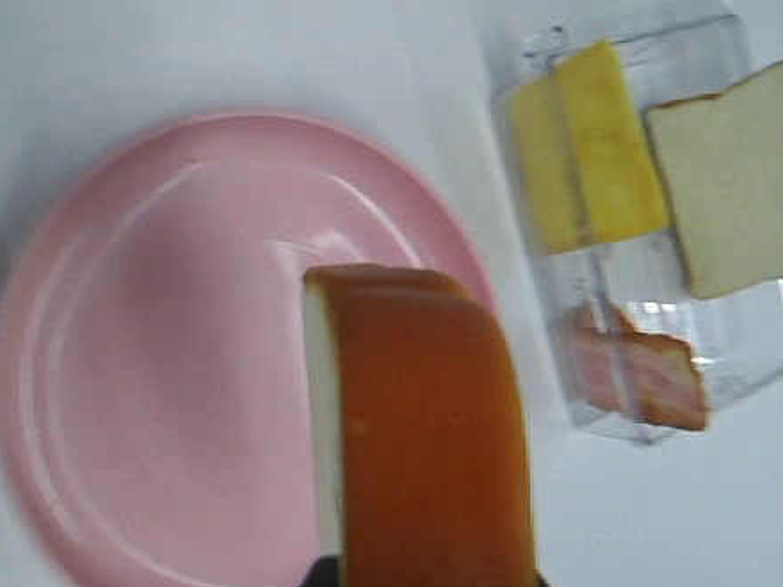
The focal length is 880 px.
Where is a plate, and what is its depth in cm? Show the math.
Pixel: (155, 410)
Opposite edges: (57, 565), (357, 136)
Span in the image = √((357 - 57)² + (565 - 136)²) = 523 px
True span ≈ 19.6 cm
Distance from the camera = focal length · true span / span in the image = 880 · 19.6 / 523 = 33.0 cm
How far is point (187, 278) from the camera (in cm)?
34.3
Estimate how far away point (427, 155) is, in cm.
40.8
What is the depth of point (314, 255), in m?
0.370
